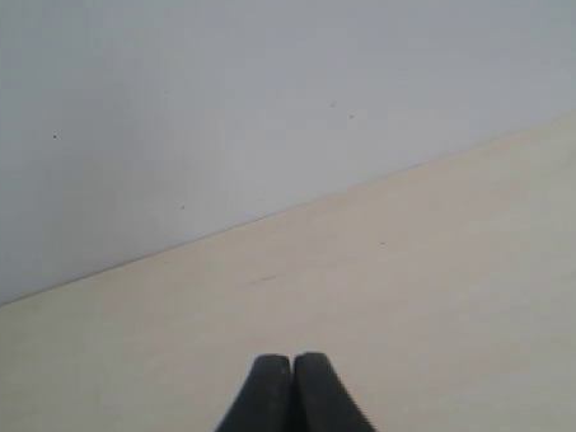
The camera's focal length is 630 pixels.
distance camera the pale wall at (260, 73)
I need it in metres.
Close to 0.626 metres.
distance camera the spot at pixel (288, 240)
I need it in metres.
Close to 0.621 metres.
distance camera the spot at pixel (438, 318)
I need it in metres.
Close to 0.437 metres.
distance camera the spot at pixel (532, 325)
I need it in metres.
Close to 0.399 metres.
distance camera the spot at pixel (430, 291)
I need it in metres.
Close to 0.467 metres.
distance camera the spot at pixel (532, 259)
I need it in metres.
Close to 0.461 metres.
